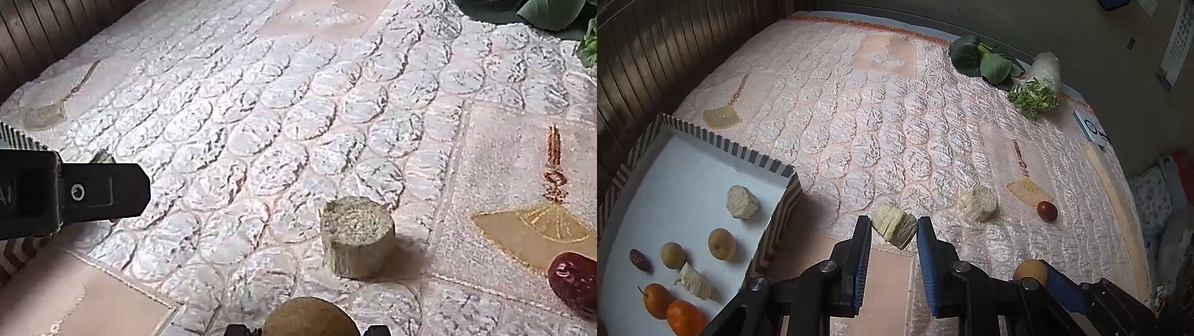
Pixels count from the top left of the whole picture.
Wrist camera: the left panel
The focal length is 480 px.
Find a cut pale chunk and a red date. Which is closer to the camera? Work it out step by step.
Cut pale chunk: at (357, 247), depth ≈ 18.4 cm
Red date: at (580, 282), depth ≈ 15.3 cm
Compare the depths: 15.3 < 18.4
Closer to the camera: red date
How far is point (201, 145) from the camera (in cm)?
28.0
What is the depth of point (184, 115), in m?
0.310
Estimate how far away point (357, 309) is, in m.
0.183
